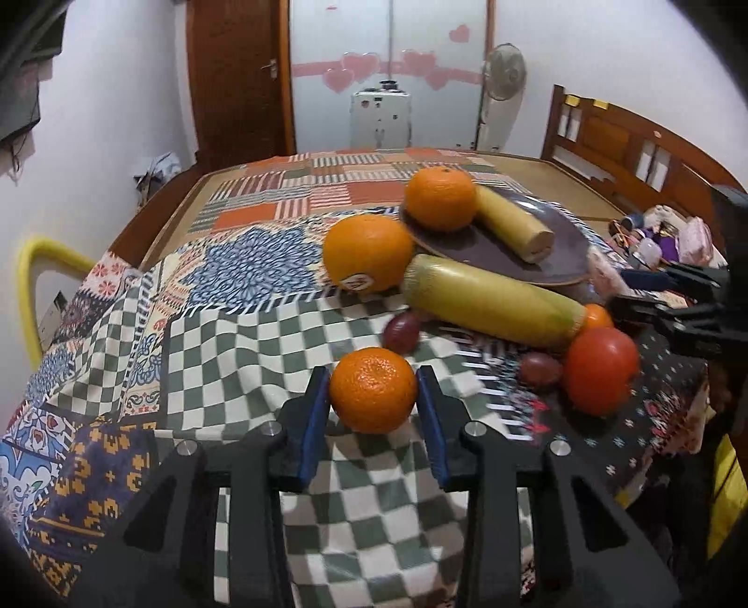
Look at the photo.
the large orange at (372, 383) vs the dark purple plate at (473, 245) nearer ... The large orange.
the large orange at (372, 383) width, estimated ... 3.3 centimetres.
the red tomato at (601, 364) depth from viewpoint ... 10.7 centimetres.
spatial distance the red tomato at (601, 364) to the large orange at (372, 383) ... 11.3 centimetres.
